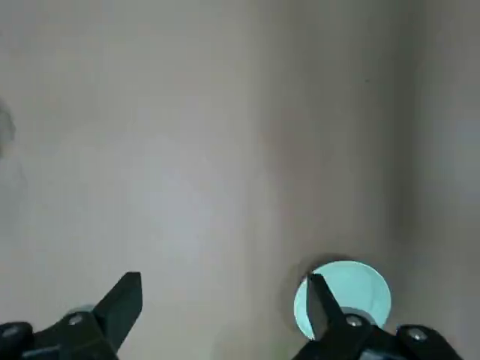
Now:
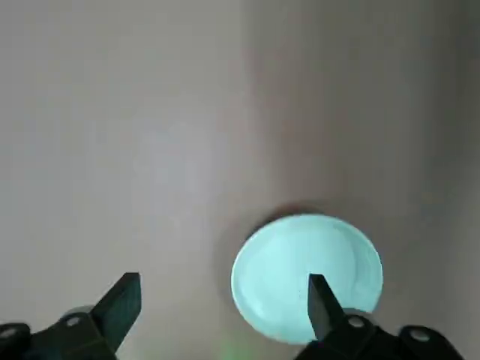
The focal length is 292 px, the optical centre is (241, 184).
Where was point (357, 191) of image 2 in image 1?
[374, 245]
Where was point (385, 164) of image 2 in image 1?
[391, 230]
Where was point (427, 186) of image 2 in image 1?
[415, 243]
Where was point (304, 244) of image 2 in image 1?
[341, 278]
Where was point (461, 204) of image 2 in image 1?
[436, 255]
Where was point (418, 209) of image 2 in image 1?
[410, 257]
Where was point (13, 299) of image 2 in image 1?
hidden
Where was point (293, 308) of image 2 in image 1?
hidden
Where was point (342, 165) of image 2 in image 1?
[365, 229]
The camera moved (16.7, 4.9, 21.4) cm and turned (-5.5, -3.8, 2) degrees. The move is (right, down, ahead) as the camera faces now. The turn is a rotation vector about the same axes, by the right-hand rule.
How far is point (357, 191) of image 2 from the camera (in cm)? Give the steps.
Match in image 1: (374, 245)
Lens distortion: small
Without the rotation = (374, 245) rotated by (5.5, 3.8, -2) degrees = (398, 213)
Shift in x = 398 - 357 = 41 px
Pixels from centre = 398 - 241 = 157 px
Depth = (focal length * move right - pixels from centre * move ahead) / shift = (292 * 16.7 - 157 * 21.4) / 41 = (4876.4 - 3359.8) / 41 = 1516.6 / 41 = 37.0 cm
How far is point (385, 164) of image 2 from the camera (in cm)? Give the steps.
Match in image 1: (391, 230)
Lens distortion: small
Without the rotation = (391, 230) rotated by (5.5, 3.8, -2) degrees = (416, 197)
Shift in y = 197 - 164 = 33 px
Pixels from centre = 197 - 184 = 13 px
Depth = (focal length * move down - pixels from centre * move ahead) / shift = (292 * 4.9 - 13 * 21.4) / 33 = (1430.8 - 278.2) / 33 = 1152.6 / 33 = 34.9 cm
